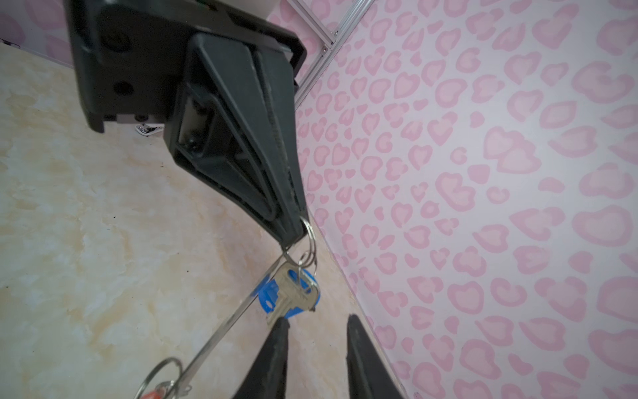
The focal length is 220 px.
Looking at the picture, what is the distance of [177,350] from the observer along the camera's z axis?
300mm

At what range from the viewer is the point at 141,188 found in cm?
40.5

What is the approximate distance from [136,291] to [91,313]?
0.155 ft

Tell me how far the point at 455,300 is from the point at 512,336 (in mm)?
111

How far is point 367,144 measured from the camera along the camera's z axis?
692 mm

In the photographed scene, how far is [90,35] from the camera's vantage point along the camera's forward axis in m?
0.067

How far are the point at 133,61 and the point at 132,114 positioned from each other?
32mm

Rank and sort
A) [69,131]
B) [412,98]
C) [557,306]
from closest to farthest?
[69,131] → [557,306] → [412,98]

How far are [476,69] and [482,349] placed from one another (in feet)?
1.984

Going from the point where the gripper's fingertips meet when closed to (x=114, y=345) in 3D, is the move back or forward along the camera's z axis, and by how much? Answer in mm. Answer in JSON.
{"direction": "forward", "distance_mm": 170}

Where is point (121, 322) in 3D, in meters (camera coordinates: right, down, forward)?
(-0.246, 0.144, 0.280)

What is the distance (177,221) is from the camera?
1.356ft

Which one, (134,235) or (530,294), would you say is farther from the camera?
(530,294)

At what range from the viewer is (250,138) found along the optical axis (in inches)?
3.45

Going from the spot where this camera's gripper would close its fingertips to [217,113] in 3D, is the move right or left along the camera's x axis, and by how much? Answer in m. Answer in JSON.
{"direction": "left", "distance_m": 0.042}

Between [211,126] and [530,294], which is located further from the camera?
[530,294]

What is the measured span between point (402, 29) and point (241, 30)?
0.745 m

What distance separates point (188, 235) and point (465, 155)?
62.9 centimetres

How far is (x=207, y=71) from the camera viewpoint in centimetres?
8.2

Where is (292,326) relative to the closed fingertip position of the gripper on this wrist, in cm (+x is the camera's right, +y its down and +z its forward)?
(-4.7, 18.3, 34.8)

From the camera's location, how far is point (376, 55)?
2.294 ft

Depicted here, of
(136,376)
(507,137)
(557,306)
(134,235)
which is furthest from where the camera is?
(507,137)

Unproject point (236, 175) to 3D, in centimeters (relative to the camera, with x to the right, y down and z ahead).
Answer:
(-4.3, -1.2, 11.8)

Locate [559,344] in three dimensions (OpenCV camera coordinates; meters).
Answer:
(0.458, 0.254, 0.421)

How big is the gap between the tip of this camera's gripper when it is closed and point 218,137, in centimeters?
9.3

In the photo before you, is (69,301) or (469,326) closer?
(69,301)

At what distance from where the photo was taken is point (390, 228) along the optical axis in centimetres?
62.9
